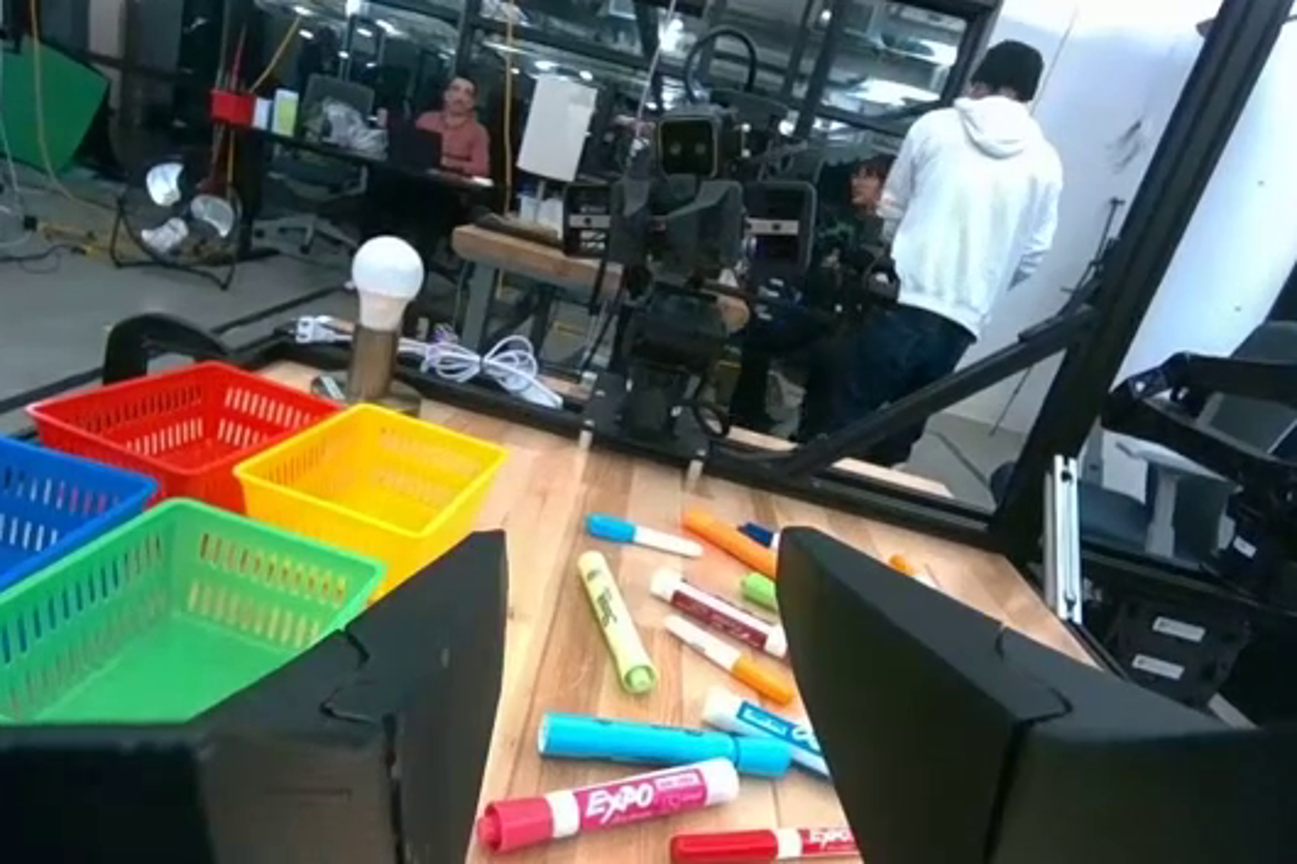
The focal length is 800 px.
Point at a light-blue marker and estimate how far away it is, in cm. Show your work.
Location: (576, 733)
Endpoints: (539, 732), (790, 760)
Size in the image = √((790 − 539)² + (760 − 732)²) = 253 px
True size ≈ 12.3 cm
Distance = focal length × true size ÷ size in the image = 800 × 12.3 ÷ 253 = 38.9 cm
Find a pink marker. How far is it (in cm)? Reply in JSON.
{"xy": [532, 818], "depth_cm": 30.6}
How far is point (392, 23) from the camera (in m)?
4.141
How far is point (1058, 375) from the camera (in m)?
0.700
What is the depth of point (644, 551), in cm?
57.6
